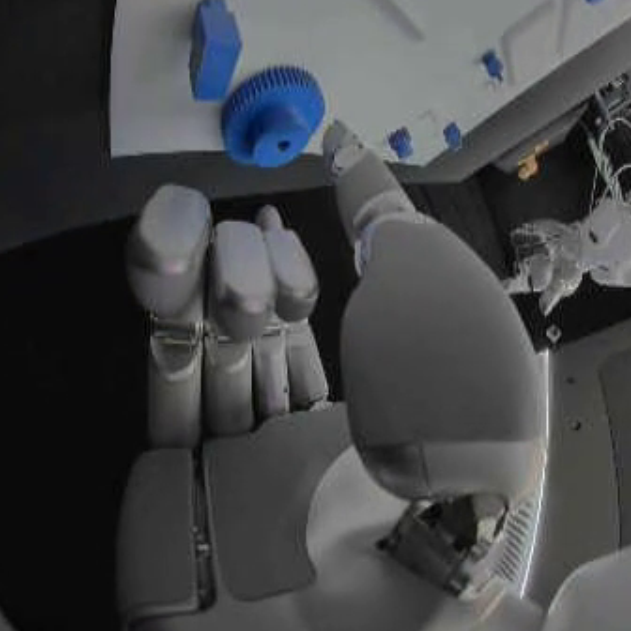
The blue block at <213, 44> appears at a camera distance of 5 centimeters.
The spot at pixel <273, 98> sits 10 centimeters from the camera.
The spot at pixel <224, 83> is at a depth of 7 centimeters.
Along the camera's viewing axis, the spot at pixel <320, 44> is 9 centimeters out.
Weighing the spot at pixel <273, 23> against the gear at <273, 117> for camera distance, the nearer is the spot at pixel <273, 23>.
